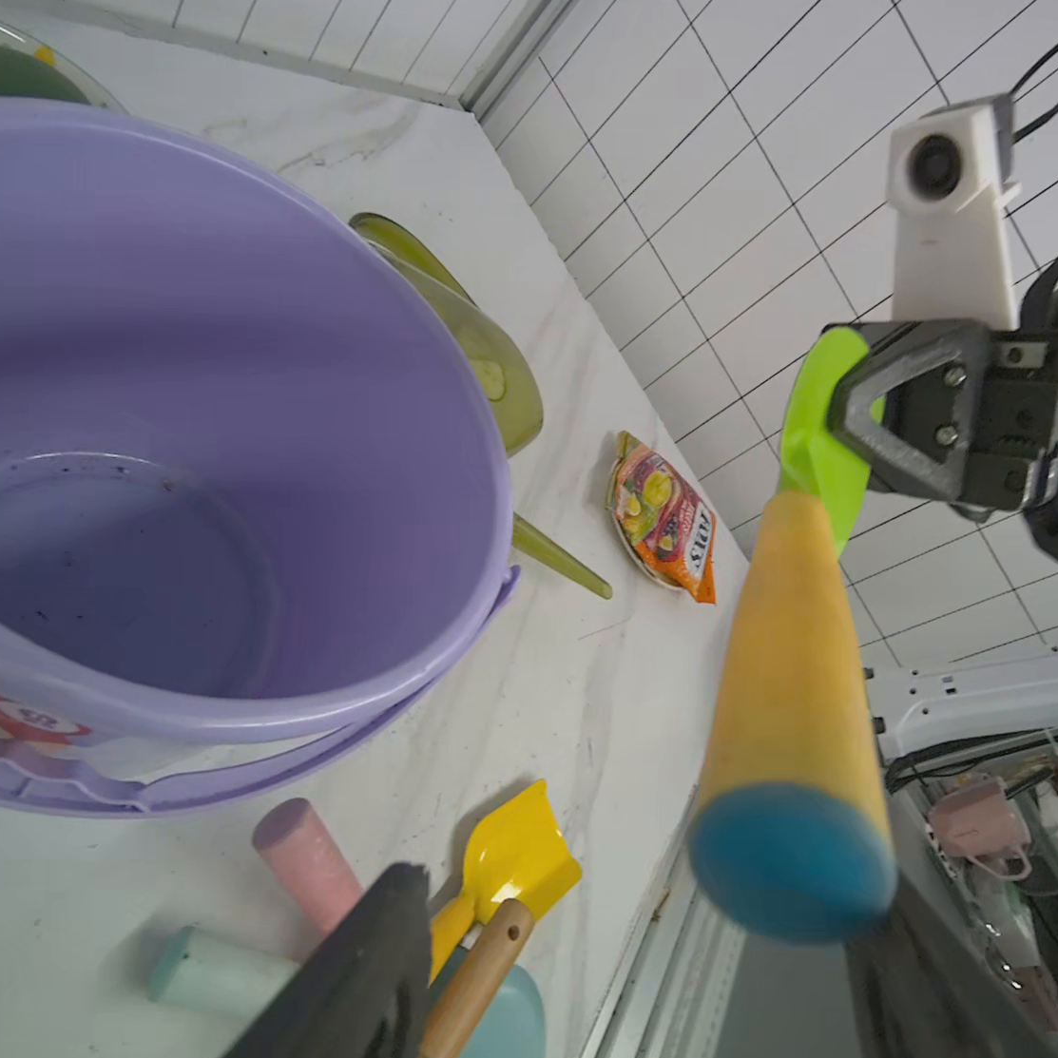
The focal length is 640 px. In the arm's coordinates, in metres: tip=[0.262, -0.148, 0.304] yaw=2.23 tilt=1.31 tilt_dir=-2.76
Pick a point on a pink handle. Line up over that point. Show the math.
Pink handle: pixel (293, 839)
Going straight down, the gripper lands at: (76, 1032)
Error right in the image ≈ 0.038 m
Error up in the image ≈ 0.060 m
Image right, in the arm's axes = (cos(yaw), sin(yaw)) = (cos(2.23), sin(2.23)) = (-0.612, 0.790)
Image up, in the arm's axes = (-sin(yaw), cos(yaw)) = (-0.790, -0.612)
Move = error right · image right + error up · image up = 0.038 · (-0.612, 0.790) + 0.060 · (-0.790, -0.612) = (-0.071, -0.007) m
Goal = tip + move = (0.262, -0.148) + (-0.071, -0.007) = (0.191, -0.155) m
Distance to move = √((-0.071)² + (-0.007)²) = 0.071 m
Lined up already (within 0.02 m)? 0.071 ≥ 0.02, so no
